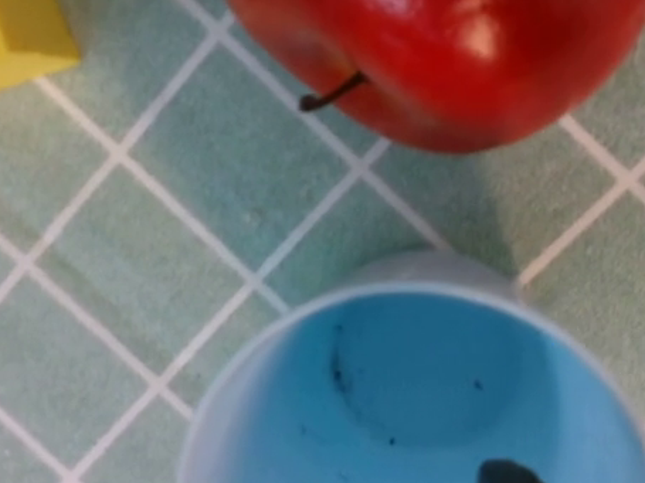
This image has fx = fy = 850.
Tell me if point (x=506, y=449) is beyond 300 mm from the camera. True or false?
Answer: false
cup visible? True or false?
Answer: true
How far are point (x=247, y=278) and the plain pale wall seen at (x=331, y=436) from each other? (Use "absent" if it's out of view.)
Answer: absent
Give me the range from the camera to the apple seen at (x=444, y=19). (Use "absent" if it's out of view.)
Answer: 150 mm
